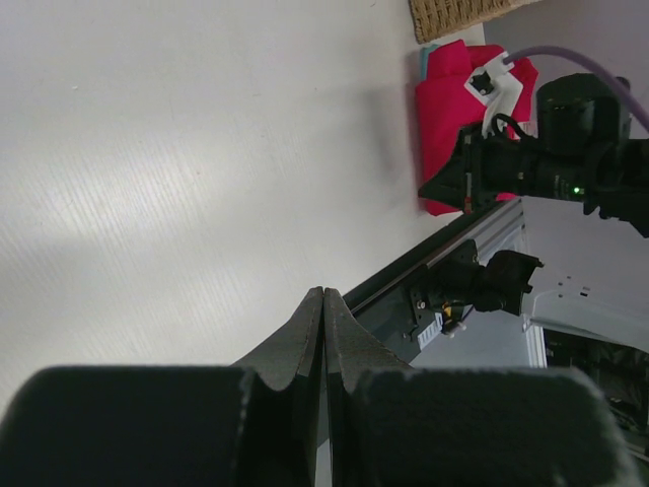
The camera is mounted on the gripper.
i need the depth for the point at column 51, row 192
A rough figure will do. 12 in
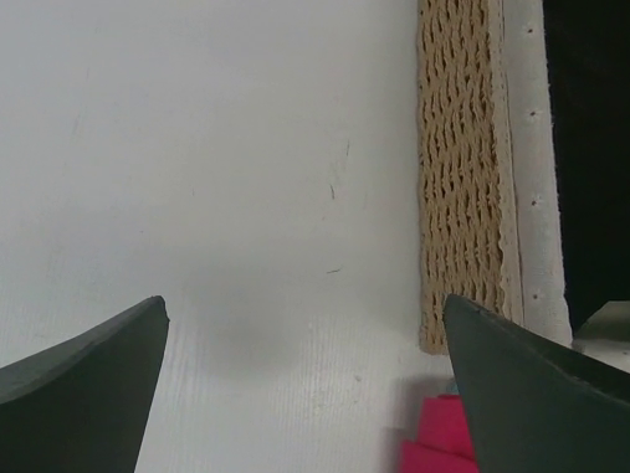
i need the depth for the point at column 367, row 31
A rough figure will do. 18 in
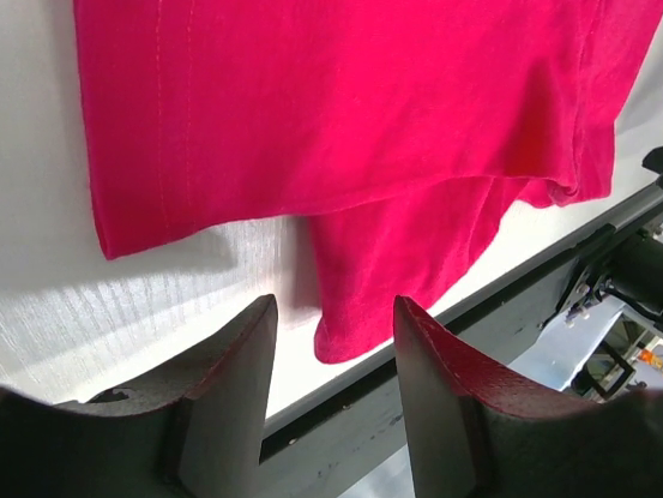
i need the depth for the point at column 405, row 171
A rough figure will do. 6 in
